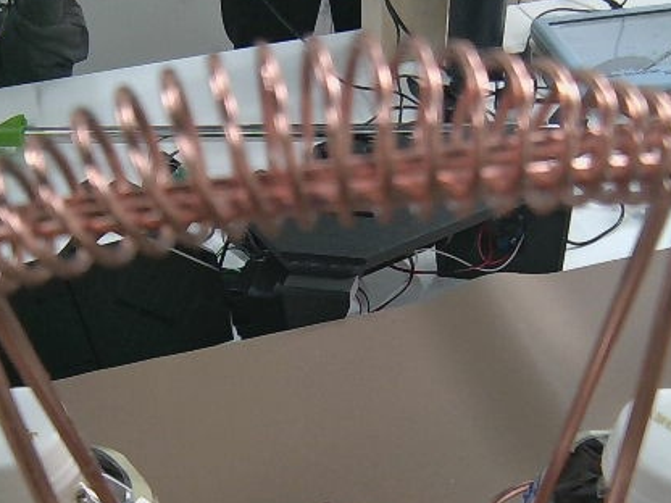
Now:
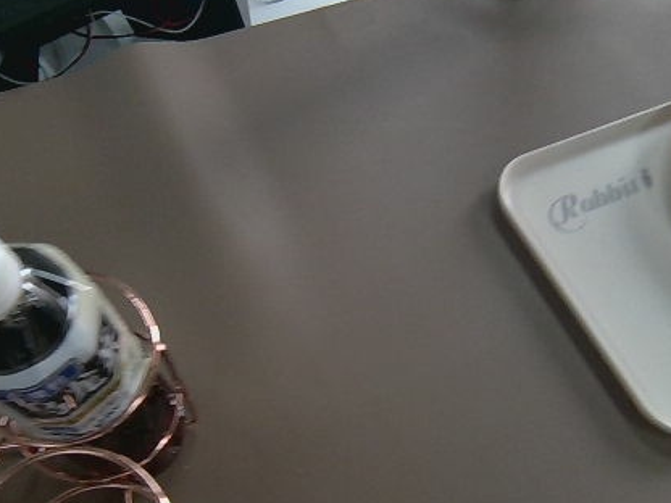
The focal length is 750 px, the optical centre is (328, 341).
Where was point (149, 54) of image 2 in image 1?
[499, 285]
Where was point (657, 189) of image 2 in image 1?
out of view
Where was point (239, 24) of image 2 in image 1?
[558, 267]
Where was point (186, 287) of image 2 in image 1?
out of view
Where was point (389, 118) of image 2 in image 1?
out of view
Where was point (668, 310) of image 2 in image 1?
out of view
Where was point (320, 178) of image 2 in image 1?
out of view
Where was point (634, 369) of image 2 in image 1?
out of view
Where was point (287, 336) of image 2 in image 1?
out of view
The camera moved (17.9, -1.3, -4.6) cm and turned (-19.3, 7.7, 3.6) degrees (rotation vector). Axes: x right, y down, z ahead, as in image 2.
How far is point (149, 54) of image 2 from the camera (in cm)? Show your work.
Match in image 1: (499, 285)
Lens distortion: small
Without the rotation = (499, 285) rotated by (19.3, -7.7, -3.6) degrees = (393, 9)
Shift in x = 393 − 149 = 244 px
Pixels from centre = 393 − 328 = 65 px
Depth = (focal length × move right − pixels from centre × move ahead) ÷ shift = (750 × 17.9 − 65 × (-4.6)) ÷ 244 = (13425 − (-299)) ÷ 244 = 13724 ÷ 244 = 56.2 cm
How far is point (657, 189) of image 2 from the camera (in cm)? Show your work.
Match in image 1: out of view, so can't triangulate
Depth ≈ 51.6 cm
